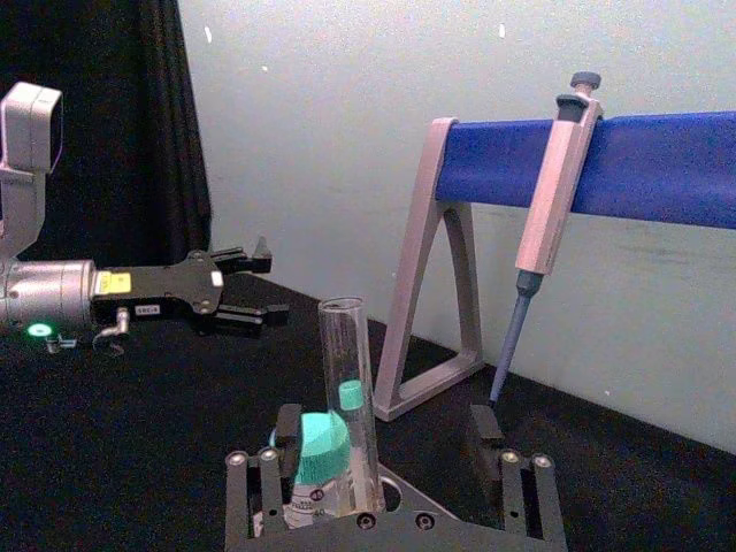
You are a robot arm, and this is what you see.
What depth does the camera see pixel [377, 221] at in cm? 63.0
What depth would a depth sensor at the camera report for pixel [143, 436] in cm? 39.5
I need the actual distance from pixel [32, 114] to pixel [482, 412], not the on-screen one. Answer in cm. 28.4
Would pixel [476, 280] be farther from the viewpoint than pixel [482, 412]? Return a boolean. True
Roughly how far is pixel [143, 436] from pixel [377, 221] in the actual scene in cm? 38.4
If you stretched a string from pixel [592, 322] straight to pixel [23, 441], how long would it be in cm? 53.3
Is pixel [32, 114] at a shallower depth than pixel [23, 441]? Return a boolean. True
